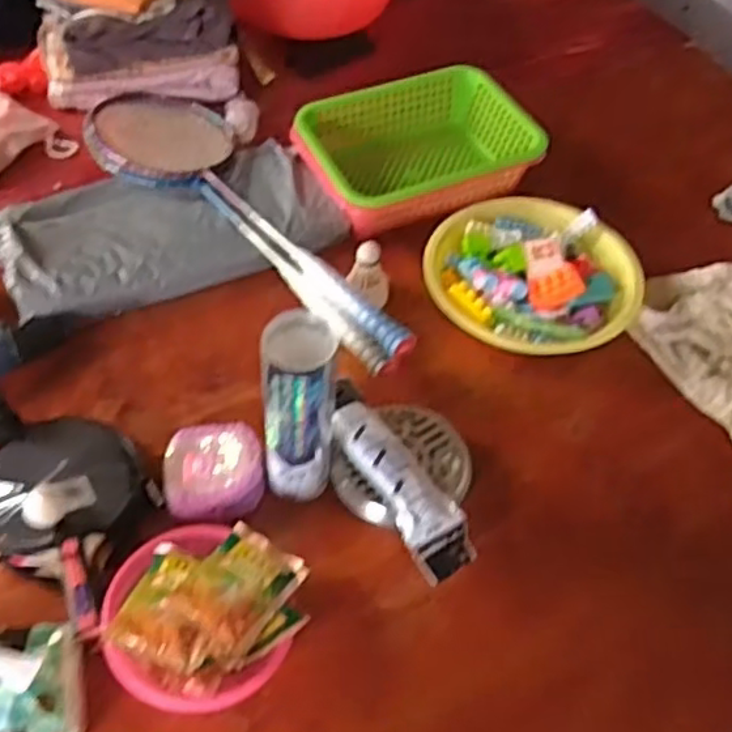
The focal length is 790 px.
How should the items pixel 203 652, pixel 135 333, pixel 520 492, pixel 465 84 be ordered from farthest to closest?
pixel 465 84 → pixel 135 333 → pixel 520 492 → pixel 203 652

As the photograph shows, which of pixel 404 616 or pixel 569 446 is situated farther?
pixel 569 446

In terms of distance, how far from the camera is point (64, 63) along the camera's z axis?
1182mm

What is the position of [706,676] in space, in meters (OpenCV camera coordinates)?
(0.307, 0.282, 0.728)

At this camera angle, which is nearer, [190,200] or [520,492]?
[520,492]

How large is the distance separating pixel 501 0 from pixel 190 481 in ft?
3.686

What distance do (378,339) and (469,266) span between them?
0.171m

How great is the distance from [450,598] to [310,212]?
531 millimetres

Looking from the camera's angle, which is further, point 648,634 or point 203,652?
point 648,634

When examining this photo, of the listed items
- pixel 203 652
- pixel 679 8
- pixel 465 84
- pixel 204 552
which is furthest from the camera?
pixel 679 8

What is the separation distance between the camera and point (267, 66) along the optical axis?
1.287 metres

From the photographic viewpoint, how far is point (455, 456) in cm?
83.0

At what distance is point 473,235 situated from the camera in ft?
3.335

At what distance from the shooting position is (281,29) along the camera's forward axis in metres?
1.303

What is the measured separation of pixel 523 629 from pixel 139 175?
0.757 meters

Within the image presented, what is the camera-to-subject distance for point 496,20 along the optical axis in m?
1.452

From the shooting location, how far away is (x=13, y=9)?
1255 millimetres

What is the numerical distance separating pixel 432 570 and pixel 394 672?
0.099 metres

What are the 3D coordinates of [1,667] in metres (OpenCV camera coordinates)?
(-0.296, 0.245, 0.605)

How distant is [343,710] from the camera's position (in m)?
0.688

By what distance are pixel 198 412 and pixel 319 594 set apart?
275mm

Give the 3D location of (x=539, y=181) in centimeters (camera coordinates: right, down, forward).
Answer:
(28.7, -30.8, 136.5)

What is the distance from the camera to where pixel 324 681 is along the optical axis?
2.320ft
